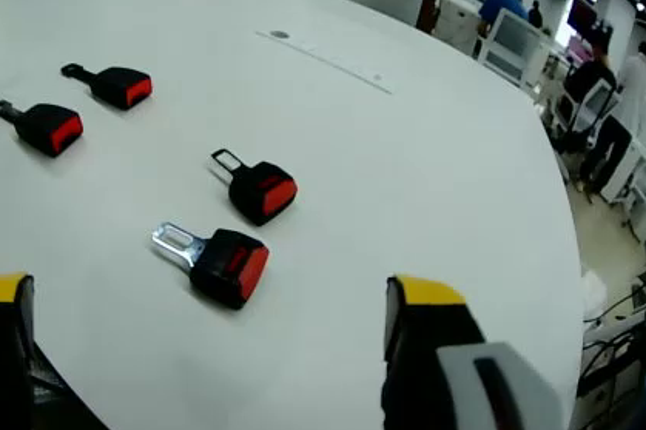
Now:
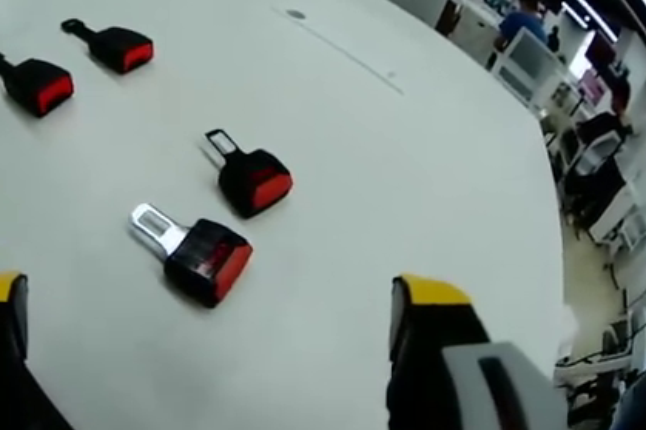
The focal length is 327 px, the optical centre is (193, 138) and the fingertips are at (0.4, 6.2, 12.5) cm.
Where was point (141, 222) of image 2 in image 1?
[162, 240]
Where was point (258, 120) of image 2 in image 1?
[258, 136]
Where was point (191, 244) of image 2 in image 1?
[212, 252]
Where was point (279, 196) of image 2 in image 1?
[287, 201]
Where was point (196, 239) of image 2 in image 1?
[216, 248]
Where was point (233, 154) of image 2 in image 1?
[239, 170]
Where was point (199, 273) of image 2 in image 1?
[223, 278]
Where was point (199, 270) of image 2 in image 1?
[222, 275]
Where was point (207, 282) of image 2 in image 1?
[231, 285]
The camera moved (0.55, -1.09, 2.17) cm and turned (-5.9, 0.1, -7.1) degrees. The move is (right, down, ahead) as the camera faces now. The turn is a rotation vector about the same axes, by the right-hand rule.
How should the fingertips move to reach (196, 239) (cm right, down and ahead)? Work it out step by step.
Match in image 1: (216, 248)
Lens distortion: small
With the camera's turn undone = (216, 248) rotated by (5.9, -0.1, 7.1) degrees = (203, 214)
Disparity in y = 214 - 239 = -25 px
Pixels from centre = 214 - 138 = 76 px
Depth = (focal length · move down - pixels from centre · move ahead) / disparity = (327 · (-1.09) - 76 · 2.17) / (-25) = (-356.43 - 164.92) / (-25) = -521.35 / (-25) = 20.9 cm
Right of the camera ≈ 0.2 cm
Down from the camera ≈ 6.7 cm
Offset = (right, down, depth) - fingertips = (0.2, 6.7, 20.9) - (0.4, 6.2, 12.5) = (-0.2, 0.5, 8.4) cm
Between the fingers? no
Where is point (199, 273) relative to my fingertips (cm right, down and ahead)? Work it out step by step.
Match in image 1: (223, 278)
Lens distortion: small
With the camera's turn undone = (223, 278) rotated by (5.9, -0.1, 7.1) degrees = (206, 242)
Disparity in y = 242 - 273 = -31 px
Pixels from centre = 242 - 138 = 104 px
Depth = (focal length · move down - pixels from centre · move ahead) / disparity = (327 · (-1.09) - 104 · 2.17) / (-31) = (-356.43 - 225.68) / (-31) = -582.11 / (-31) = 18.8 cm
Right of the camera ≈ 0.4 cm
Down from the camera ≈ 8.3 cm
Offset = (right, down, depth) - fingertips = (0.4, 8.3, 18.8) - (0.4, 6.2, 12.5) = (0.0, 2.1, 6.3) cm
Between the fingers? no
